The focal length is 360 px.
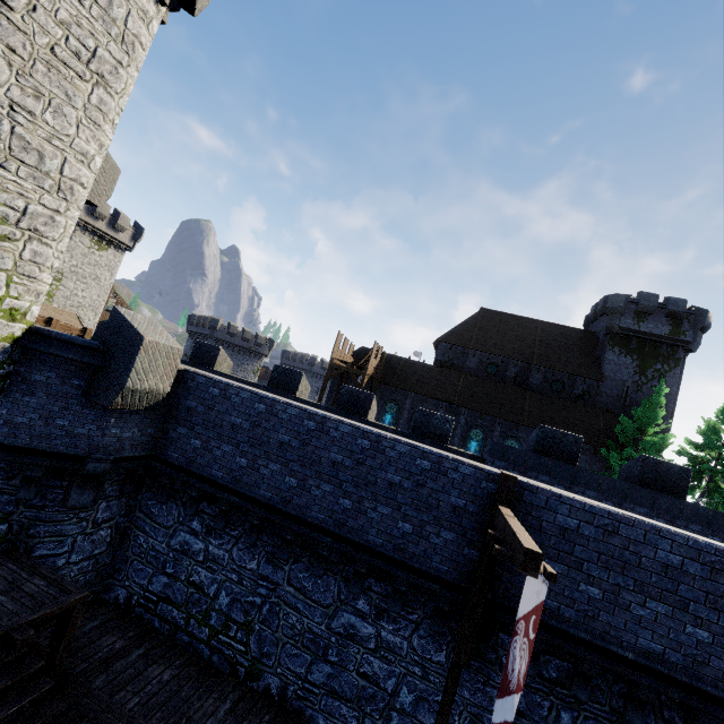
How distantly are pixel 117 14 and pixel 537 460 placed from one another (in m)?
15.4

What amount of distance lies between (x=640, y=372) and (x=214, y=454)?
122ft

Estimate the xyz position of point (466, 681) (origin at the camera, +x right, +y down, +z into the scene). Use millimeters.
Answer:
(2322, 7090, 8031)

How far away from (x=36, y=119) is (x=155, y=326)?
181 inches

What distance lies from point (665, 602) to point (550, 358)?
30.7 m

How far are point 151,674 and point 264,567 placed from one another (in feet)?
10.7

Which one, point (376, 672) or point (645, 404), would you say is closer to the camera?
point (376, 672)

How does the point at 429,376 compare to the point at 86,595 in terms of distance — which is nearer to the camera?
the point at 86,595

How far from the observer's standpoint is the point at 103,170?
45.7 feet

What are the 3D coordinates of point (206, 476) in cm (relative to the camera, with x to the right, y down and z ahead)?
(-417, 308, 970)

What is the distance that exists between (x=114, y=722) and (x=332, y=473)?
635 centimetres

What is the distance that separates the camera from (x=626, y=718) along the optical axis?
7168mm

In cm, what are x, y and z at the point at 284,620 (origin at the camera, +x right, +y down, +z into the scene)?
(-195, 652, 912)

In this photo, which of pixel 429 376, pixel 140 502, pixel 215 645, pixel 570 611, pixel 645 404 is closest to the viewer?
pixel 570 611

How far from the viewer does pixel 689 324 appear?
1260 inches

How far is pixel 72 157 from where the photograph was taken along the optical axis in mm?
7672

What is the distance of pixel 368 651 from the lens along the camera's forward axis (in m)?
8.56

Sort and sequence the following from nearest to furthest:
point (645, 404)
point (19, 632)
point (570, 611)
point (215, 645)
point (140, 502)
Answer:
point (19, 632), point (570, 611), point (215, 645), point (140, 502), point (645, 404)

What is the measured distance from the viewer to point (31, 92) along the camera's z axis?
6.77 metres

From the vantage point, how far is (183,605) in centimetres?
979

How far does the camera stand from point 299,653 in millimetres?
8906

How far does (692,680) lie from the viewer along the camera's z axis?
22.2 ft

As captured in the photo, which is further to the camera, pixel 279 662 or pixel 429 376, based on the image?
pixel 429 376
